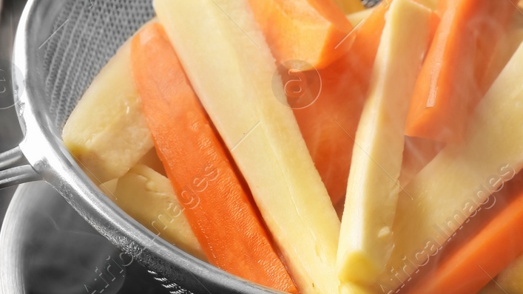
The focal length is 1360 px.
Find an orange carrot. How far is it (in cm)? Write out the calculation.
Pixel: (201, 165)
Edges: (137, 33), (267, 286)
Span in the image = sqrt((267 - 137)**2 + (286 - 33)**2) = 284 px
Actual span ~ 7.8 cm
Depth = focal length * actual span / span in the image = 1360 * 7.8 / 284 = 37.4 cm
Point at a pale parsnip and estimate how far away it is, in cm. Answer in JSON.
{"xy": [255, 123], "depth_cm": 36.7}
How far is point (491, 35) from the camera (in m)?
0.385
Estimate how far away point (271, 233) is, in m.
0.367
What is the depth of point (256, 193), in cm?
36.5
